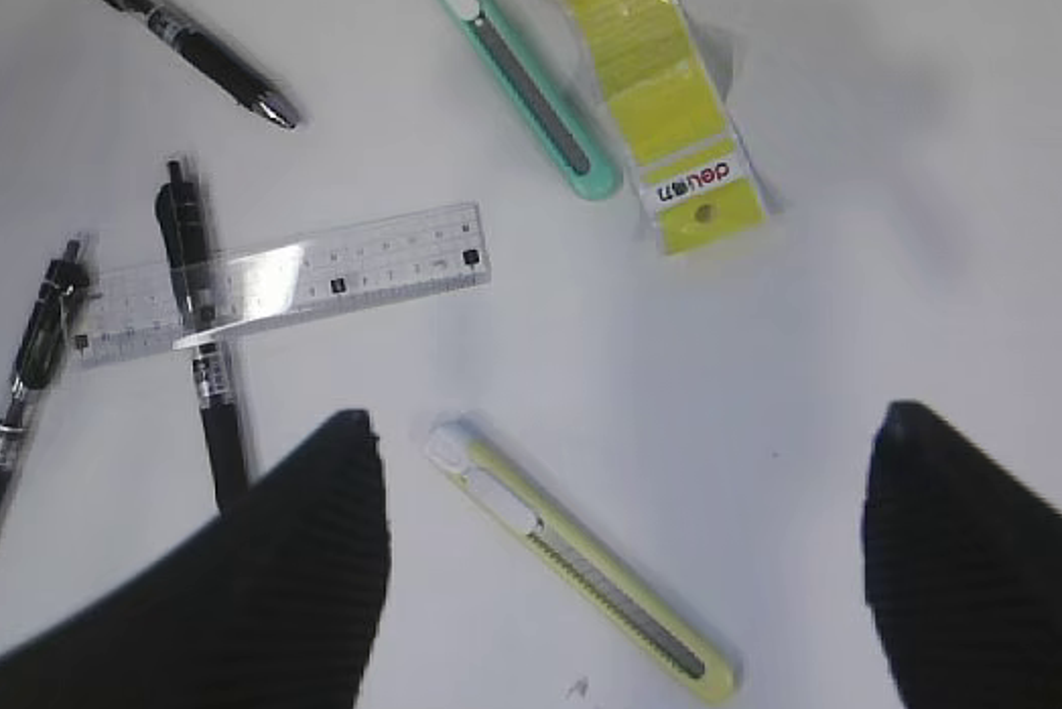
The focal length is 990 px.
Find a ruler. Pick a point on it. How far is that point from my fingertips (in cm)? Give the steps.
Where the fingertips would meet: at (617, 435), depth ≈ 12.1 cm
Ruler: at (417, 254), depth ≈ 36.0 cm
Ahead = object depth - fingertip depth = 36.0 - 12.1 = 23.9 cm
Right of the fingertips ≈ -7.5 cm
Down from the fingertips ≈ -1.5 cm
Total distance = √(ahead² + right² + down²) = √(23.9² + (-7.5)² + (-1.5)²) = 25.1 cm
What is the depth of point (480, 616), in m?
0.346
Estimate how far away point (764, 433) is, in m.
0.329
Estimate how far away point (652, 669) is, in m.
0.331
